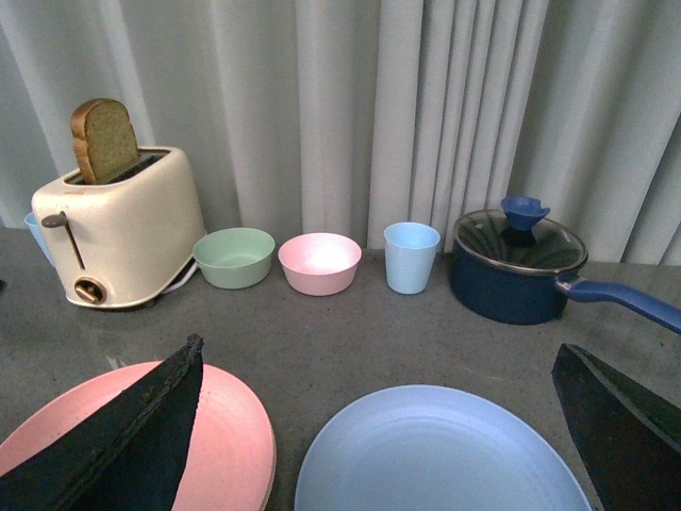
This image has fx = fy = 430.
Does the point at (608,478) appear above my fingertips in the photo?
No.

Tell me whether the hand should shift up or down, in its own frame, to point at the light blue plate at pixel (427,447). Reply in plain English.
In the gripper's frame, the vertical direction toward the light blue plate at pixel (427,447) is down.

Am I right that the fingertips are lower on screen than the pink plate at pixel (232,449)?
No.

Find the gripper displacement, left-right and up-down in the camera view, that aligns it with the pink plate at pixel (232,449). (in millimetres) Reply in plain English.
To center the pink plate at pixel (232,449) on the tool axis, the gripper moves 105 millimetres to the left and 264 millimetres down.

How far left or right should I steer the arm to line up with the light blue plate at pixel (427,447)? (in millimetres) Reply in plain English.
The left/right displacement of the light blue plate at pixel (427,447) relative to the tool tip is 70 millimetres to the right.

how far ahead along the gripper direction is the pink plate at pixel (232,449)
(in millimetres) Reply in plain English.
Along the tool axis, the pink plate at pixel (232,449) sits beyond the tool tip by 164 millimetres.

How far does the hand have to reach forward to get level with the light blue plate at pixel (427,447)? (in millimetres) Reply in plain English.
For the fingertips to be even with the light blue plate at pixel (427,447), the arm must advance 172 millimetres.

